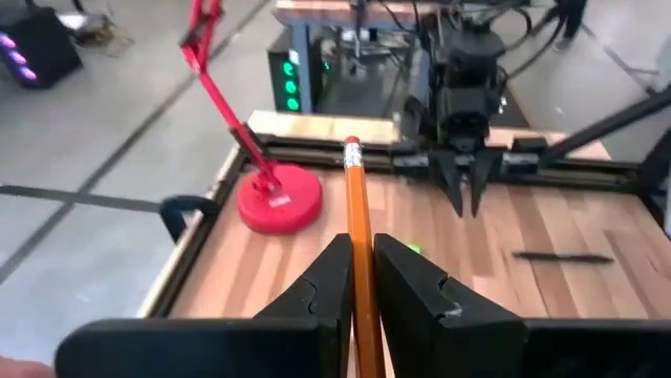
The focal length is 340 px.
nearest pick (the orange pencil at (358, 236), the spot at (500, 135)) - The orange pencil at (358, 236).
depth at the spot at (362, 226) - 10.9 centimetres.
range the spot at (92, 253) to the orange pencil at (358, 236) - 189.5 centimetres.
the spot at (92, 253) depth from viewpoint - 158.0 centimetres.
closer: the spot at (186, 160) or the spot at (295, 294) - The spot at (295, 294).
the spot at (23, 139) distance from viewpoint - 228.3 centimetres.
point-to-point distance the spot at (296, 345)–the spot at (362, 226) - 7.6 centimetres.
